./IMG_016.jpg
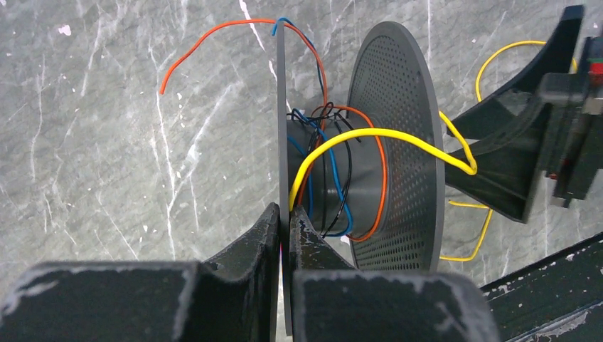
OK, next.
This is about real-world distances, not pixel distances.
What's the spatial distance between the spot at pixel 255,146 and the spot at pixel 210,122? 5.4 centimeters.
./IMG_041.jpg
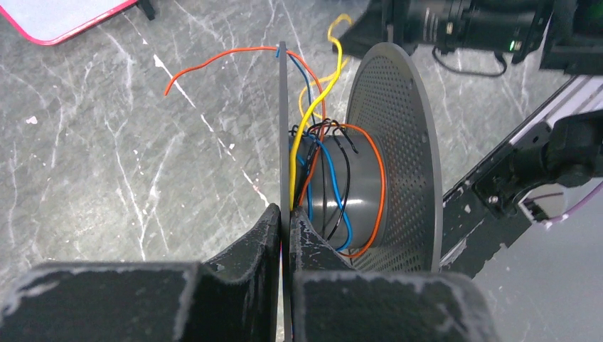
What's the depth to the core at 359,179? 18.1 centimeters.
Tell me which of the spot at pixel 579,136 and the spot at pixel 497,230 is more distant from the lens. The spot at pixel 497,230.
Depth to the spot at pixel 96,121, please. 41.3 centimeters.
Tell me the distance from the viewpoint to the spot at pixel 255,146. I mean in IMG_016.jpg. 32.6 centimeters.
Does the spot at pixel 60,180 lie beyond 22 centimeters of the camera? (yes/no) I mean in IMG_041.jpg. Yes.
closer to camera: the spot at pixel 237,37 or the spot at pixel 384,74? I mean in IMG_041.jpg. The spot at pixel 384,74.
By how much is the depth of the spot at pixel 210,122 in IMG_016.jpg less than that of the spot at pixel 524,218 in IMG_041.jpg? 17.4 centimeters.
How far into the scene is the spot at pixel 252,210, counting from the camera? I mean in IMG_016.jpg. 32.8 centimeters.
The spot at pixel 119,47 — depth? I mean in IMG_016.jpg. 31.9 centimeters.
